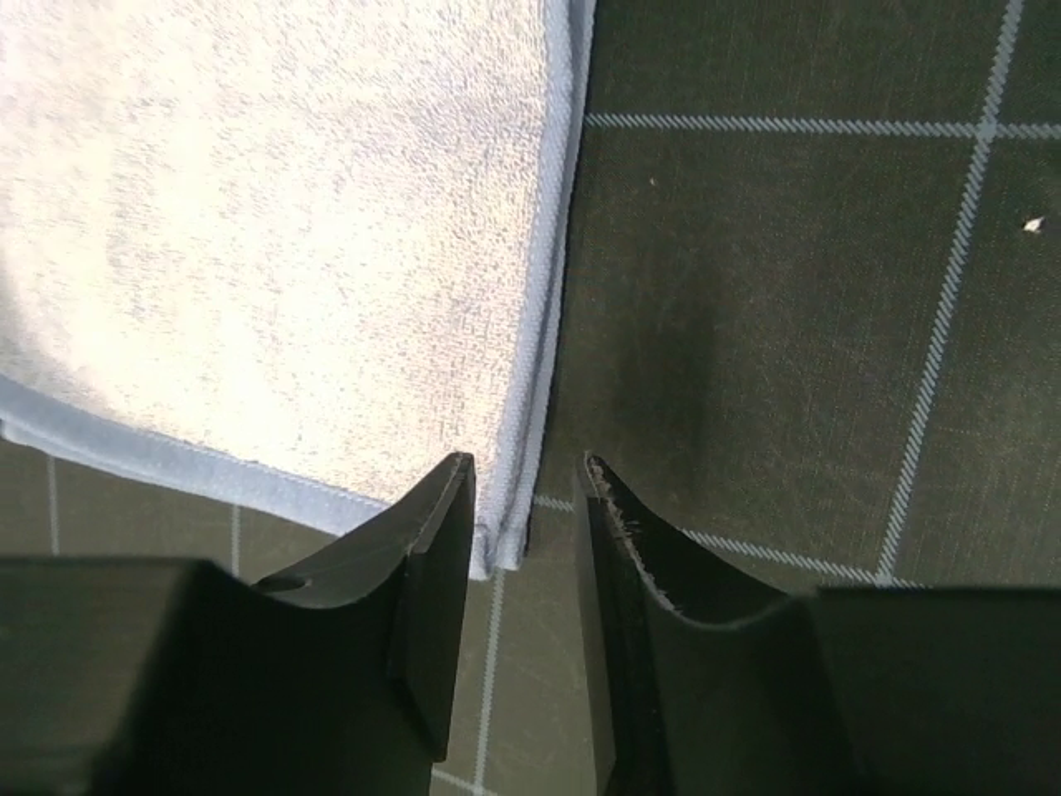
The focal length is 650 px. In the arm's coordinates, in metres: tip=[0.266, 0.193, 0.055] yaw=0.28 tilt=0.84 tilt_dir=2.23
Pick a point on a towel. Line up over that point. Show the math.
Towel: at (285, 214)
Where the gripper would land: (580, 444)
Error right in the picture ≈ -0.101 m
Error up in the picture ≈ 0.070 m
Picture right, in the arm's axes = (cos(yaw), sin(yaw)) = (cos(0.28), sin(0.28)) = (0.961, 0.276)
Picture up, in the arm's axes = (-sin(yaw), cos(yaw)) = (-0.276, 0.961)
Move = error right × picture right + error up × picture up = -0.101 × (0.961, 0.276) + 0.070 × (-0.276, 0.961) = (-0.116, 0.039) m
New position = tip + move = (0.266, 0.193) + (-0.116, 0.039) = (0.150, 0.232) m
Length of the move = √((-0.116)² + 0.039²) = 0.122 m
Lined up to begin with (within 0.02 m)? 0.122 ≥ 0.02, so no
